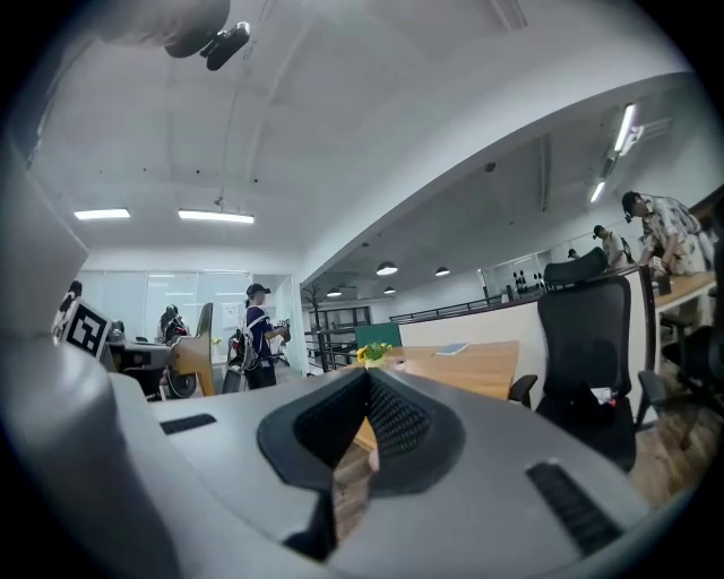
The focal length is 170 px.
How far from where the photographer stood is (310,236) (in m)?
3.52

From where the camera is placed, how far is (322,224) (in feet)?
10.01

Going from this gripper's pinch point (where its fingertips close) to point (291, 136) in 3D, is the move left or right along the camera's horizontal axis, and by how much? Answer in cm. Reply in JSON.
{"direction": "left", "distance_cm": 112.8}

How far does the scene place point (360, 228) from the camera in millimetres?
2129

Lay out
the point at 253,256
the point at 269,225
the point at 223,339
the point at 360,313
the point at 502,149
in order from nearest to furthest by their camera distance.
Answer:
the point at 502,149, the point at 223,339, the point at 253,256, the point at 269,225, the point at 360,313

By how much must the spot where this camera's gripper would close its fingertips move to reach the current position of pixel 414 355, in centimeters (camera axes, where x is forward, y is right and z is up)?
(101.2, 34.5, -44.4)

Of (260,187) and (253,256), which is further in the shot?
(253,256)

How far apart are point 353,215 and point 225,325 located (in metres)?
3.10

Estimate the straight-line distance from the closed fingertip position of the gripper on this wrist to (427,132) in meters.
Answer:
2.08

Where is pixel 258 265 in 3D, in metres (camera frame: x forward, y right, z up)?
(3.396, -2.386, 0.435)

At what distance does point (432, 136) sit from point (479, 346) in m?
1.86

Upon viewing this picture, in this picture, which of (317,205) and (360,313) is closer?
(317,205)

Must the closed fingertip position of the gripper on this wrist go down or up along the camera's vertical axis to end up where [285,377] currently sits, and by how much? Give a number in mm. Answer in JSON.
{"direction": "down", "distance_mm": 2192}

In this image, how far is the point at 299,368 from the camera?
11.249 feet

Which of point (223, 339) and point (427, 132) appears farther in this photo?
point (223, 339)

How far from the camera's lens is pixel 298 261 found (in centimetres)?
397.6

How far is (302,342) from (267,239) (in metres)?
2.55

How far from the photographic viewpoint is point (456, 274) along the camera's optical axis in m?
5.52

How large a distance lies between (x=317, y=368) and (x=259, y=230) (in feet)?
11.54

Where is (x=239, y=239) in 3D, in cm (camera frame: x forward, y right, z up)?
(329.2, -289.4, 104.1)

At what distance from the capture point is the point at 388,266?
4.03m

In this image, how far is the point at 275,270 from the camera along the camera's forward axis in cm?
359.4

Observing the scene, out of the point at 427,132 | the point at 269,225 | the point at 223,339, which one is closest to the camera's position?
the point at 427,132

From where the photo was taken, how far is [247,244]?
11.011 feet

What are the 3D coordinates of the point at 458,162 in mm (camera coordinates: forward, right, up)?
(1114, 755, 1003)

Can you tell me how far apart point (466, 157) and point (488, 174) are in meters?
2.67

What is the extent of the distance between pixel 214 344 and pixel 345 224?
2639mm
